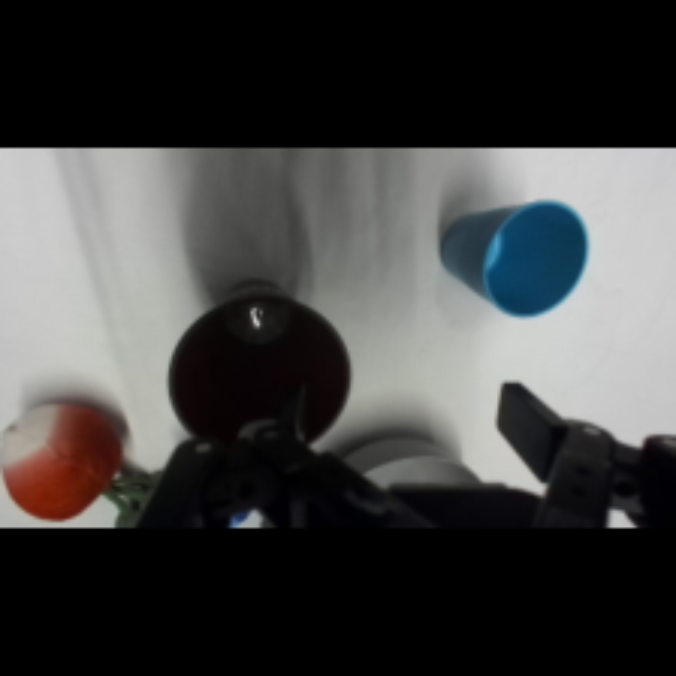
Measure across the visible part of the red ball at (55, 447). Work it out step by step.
Actual span ≈ 8.0 cm
Edge pixels: (22, 414), (101, 493)
Span in the image = √((101 - 22)² + (493 - 414)²) = 112 px
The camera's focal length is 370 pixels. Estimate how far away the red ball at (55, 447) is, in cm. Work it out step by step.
Depth = focal length · actual span / span in the image = 370 · 8.0 / 112 = 26.4 cm
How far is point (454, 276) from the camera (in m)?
0.318
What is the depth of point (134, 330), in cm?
29.3
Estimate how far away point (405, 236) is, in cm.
31.2
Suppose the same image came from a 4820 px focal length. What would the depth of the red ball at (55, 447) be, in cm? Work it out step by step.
Depth = focal length · actual span / span in the image = 4820 · 8.0 / 112 = 344.3 cm
